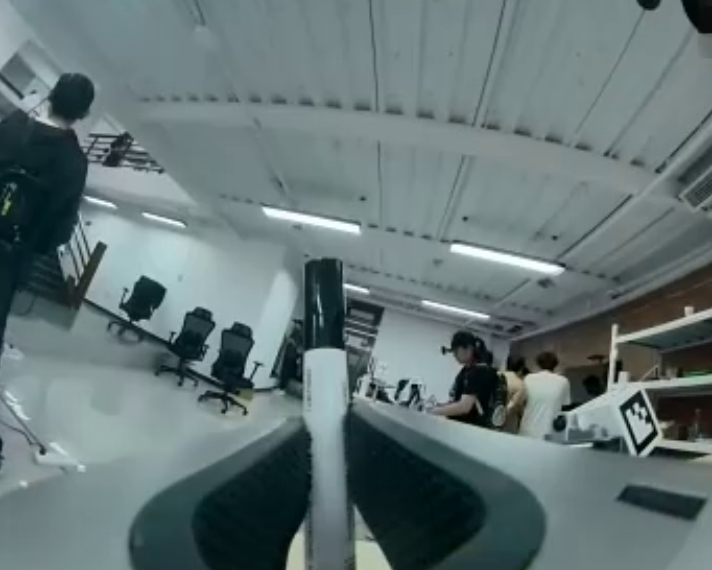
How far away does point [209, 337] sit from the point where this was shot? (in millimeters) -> 4681mm
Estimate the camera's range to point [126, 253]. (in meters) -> 4.617m
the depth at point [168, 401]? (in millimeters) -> 3222mm
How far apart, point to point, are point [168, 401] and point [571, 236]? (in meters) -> 4.868m
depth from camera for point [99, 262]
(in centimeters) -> 431.8cm
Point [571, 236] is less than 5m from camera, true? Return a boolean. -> True
